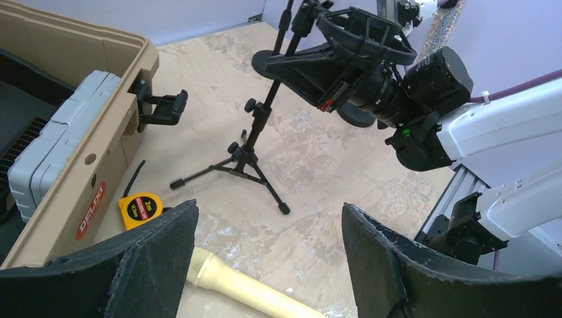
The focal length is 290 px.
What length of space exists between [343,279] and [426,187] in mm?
323

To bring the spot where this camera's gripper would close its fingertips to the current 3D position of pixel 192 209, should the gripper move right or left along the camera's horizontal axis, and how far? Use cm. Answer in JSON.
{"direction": "left", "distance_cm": 3.6}

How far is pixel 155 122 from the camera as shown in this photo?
380 millimetres

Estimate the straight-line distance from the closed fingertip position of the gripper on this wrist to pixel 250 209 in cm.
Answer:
35.0

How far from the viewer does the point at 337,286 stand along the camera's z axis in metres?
0.45

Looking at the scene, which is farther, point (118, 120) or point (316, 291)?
point (316, 291)

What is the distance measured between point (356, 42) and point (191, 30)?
62.3 cm

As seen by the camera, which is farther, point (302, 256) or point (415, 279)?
point (302, 256)

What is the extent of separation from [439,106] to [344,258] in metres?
0.28

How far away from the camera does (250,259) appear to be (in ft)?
1.44

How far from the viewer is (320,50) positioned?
35.1cm

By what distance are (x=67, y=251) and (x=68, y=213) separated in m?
0.10

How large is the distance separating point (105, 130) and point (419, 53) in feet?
2.16

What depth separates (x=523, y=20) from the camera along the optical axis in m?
0.52

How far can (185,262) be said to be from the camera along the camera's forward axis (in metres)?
0.13

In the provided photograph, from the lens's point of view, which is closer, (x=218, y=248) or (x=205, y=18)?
(x=218, y=248)

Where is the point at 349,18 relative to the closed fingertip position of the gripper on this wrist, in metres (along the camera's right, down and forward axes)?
(0.069, -0.161, 0.122)

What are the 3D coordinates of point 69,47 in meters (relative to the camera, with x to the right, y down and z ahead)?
(-0.310, -0.164, 0.404)

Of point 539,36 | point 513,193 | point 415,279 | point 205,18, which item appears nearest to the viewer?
point 415,279

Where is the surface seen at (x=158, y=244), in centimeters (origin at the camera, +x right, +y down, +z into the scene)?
(-4.4, 2.9, 9.8)

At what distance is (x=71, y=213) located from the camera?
24.7 centimetres

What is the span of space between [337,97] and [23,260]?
338 mm

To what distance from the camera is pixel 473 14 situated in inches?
22.35

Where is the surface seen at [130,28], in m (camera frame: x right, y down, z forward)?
(-0.345, -0.296, 0.629)

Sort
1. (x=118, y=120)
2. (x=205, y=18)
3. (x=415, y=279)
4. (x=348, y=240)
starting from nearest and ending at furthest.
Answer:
(x=415, y=279)
(x=348, y=240)
(x=118, y=120)
(x=205, y=18)

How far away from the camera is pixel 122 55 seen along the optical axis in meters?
0.41

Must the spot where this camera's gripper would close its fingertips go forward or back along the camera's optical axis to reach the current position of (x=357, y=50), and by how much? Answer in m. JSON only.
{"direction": "forward", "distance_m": 0.123}
